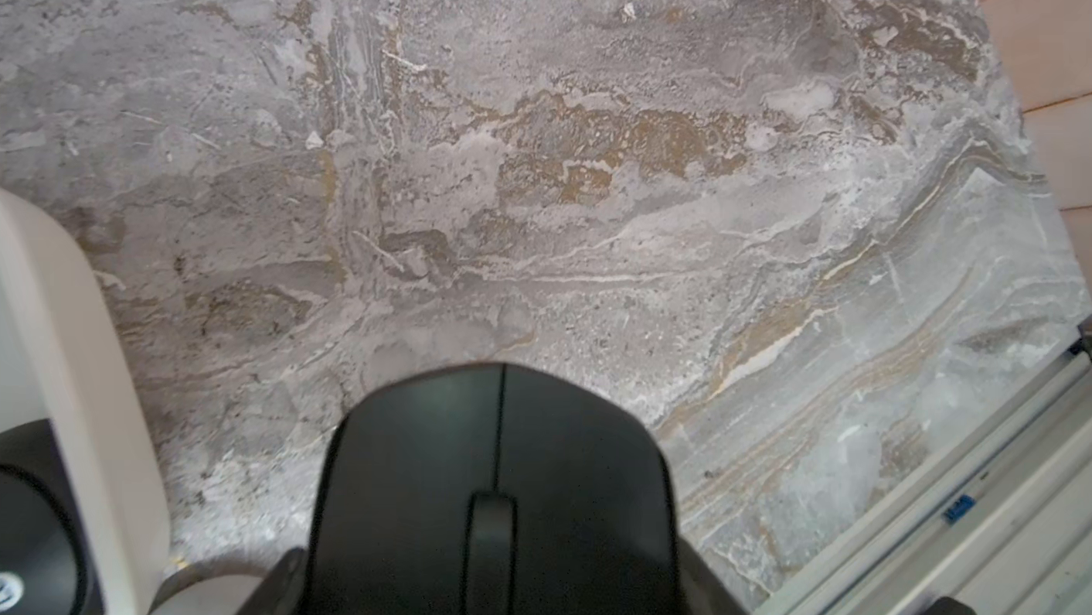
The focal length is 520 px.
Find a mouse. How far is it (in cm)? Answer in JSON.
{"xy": [492, 589], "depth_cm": 7.0}
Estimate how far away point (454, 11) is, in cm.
20.4
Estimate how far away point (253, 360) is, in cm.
18.3
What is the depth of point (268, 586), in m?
0.070
